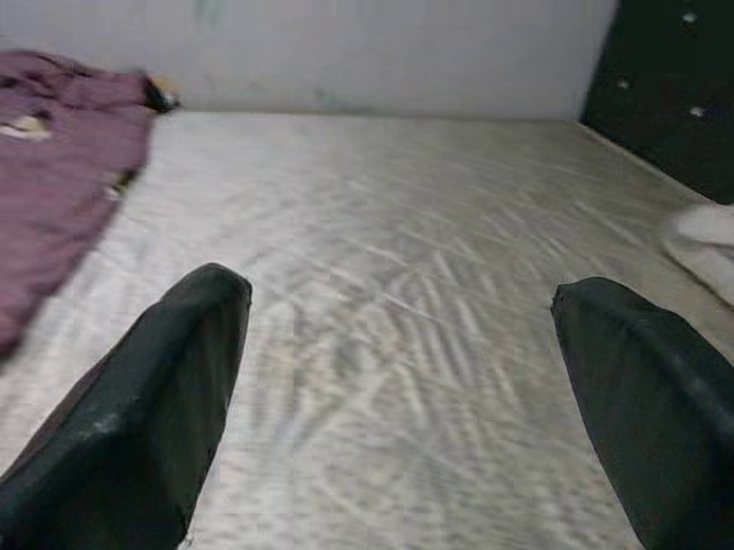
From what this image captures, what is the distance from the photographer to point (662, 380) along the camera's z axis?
0.07 m

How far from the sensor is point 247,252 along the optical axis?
29.30 inches

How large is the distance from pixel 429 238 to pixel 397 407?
0.38 m

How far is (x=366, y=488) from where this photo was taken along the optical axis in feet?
1.44

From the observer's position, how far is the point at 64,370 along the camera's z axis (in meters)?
0.53

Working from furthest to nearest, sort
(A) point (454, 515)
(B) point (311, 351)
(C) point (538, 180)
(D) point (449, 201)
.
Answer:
(C) point (538, 180) > (D) point (449, 201) > (B) point (311, 351) > (A) point (454, 515)

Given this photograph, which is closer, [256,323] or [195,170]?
[256,323]

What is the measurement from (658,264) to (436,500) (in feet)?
2.11

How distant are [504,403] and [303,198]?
552 millimetres

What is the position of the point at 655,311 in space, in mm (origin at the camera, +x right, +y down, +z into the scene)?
(49, 7, 80)

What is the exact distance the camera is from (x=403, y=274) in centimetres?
73.0

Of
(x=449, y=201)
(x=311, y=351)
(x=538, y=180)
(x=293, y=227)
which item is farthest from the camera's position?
(x=538, y=180)

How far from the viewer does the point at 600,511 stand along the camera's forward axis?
44.1cm

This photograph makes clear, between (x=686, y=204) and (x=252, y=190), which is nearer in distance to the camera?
(x=252, y=190)

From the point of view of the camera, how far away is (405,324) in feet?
2.08

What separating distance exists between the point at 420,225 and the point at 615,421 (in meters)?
0.79

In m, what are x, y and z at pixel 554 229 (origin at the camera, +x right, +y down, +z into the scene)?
(0.356, -0.081, 0.898)

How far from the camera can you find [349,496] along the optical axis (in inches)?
17.01

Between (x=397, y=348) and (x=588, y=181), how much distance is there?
2.554 feet

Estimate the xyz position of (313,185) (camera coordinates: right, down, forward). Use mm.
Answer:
(-114, -178, 959)

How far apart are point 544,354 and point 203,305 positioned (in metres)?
0.60

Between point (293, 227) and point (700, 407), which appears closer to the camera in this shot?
point (700, 407)

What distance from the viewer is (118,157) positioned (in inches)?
36.25
